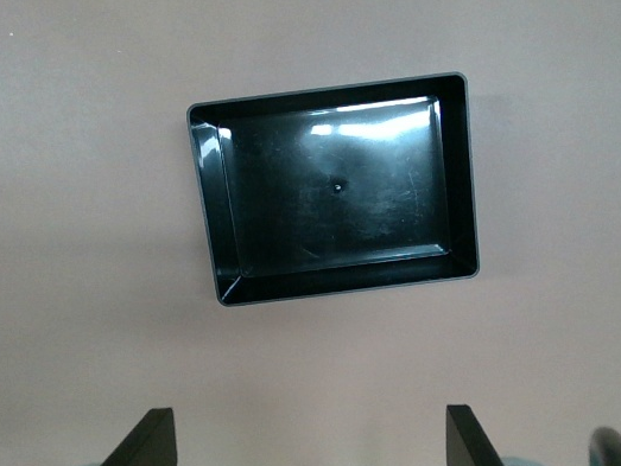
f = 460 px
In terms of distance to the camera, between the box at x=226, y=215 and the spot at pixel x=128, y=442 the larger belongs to the box at x=226, y=215.
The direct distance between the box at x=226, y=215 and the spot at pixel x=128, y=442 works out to 526 mm.
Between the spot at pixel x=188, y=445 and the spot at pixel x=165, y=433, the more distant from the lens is the spot at pixel x=188, y=445.
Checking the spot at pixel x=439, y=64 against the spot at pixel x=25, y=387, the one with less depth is the spot at pixel x=439, y=64.
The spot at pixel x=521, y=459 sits 687 mm from the camera.
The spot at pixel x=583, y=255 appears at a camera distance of 631 mm.
